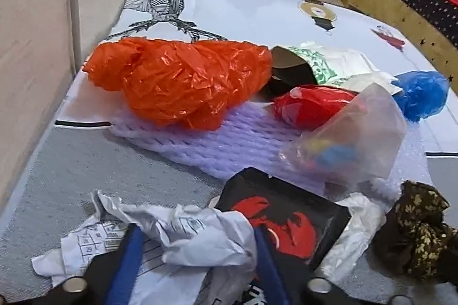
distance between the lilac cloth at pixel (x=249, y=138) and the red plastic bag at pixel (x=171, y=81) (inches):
2.6
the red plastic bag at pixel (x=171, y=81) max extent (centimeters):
11.1
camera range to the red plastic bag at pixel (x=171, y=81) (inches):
6.0
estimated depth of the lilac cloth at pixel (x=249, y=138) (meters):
0.188
